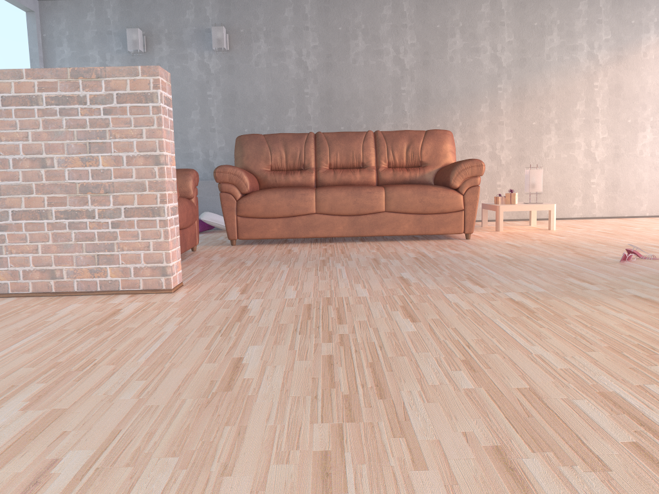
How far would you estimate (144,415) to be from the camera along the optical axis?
1.30 metres

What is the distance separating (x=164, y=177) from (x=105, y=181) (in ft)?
0.90

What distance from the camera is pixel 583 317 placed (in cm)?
208

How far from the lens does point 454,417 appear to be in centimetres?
125

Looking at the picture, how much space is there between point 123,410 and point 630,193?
21.0ft

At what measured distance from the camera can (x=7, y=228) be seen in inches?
106

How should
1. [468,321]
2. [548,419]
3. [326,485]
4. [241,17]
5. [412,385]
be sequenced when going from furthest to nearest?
1. [241,17]
2. [468,321]
3. [412,385]
4. [548,419]
5. [326,485]

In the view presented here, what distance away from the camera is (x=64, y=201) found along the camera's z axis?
105 inches

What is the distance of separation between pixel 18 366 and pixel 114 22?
5362mm

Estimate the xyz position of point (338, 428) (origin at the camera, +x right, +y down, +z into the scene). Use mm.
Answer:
(18, 384, 1209)

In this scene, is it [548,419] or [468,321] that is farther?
[468,321]

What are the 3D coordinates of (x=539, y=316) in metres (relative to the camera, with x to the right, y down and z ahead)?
(0.77, 0.26, 2.10)

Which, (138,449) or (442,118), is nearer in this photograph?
(138,449)

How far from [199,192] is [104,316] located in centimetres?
397

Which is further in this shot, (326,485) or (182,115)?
(182,115)

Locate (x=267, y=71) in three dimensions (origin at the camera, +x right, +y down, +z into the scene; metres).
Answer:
(-0.67, -1.89, 6.16)

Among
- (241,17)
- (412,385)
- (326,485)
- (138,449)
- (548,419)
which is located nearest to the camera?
(326,485)

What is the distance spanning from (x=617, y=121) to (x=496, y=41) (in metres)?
1.60

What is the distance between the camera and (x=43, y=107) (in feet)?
8.59

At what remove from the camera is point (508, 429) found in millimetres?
1183

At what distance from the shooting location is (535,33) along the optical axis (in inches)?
242

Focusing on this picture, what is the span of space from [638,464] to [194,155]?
578cm

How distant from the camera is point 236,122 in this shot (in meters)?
6.22
